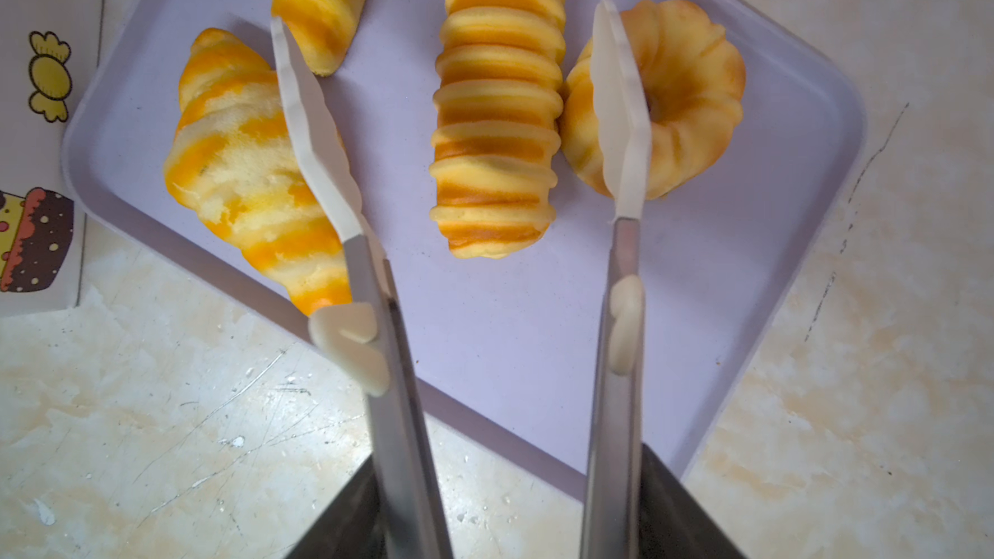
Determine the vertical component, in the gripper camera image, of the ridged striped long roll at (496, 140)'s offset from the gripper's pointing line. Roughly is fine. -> In the gripper frame, the vertical correction needed to align with the ridged striped long roll at (496, 140) is 55 mm up.
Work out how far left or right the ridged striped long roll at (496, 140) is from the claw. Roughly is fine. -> The left-right offset of the ridged striped long roll at (496, 140) with respect to the end effector is 6 mm to the left.
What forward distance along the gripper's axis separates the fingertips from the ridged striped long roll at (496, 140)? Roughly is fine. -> Counting only the direction the gripper points, the ridged striped long roll at (496, 140) is ahead of the jaw tips by 129 mm.
